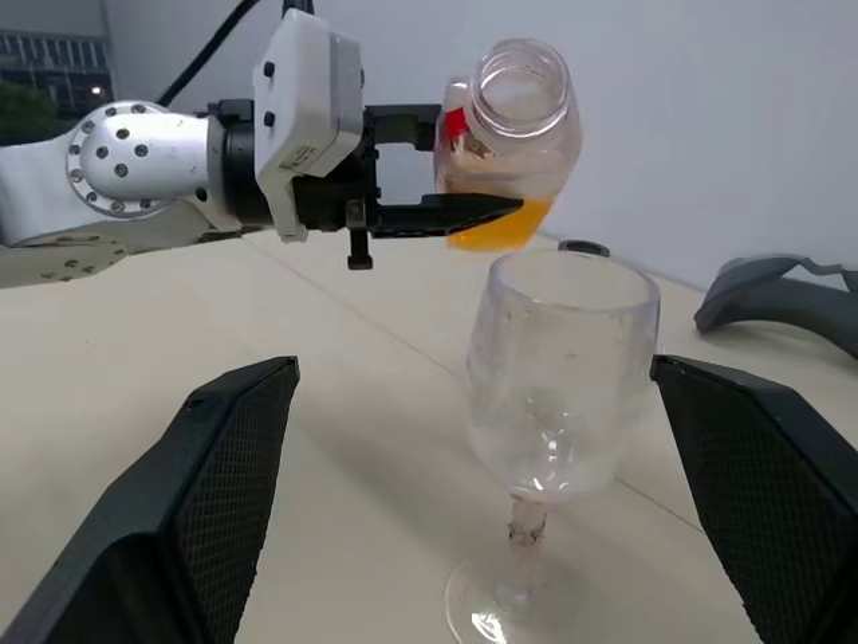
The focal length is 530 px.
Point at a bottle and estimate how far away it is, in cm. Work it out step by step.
Location: (507, 141)
Opposite edges: (436, 144), (579, 144)
Size in pixels = 579 - 436 = 143 px
True size ≈ 6.3 cm
Distance from the camera = focal length × true size / size in pixels = 530 × 6.3 / 143 = 23.3 cm
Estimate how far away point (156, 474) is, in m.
0.062
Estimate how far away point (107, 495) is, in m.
0.060
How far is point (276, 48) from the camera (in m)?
0.190
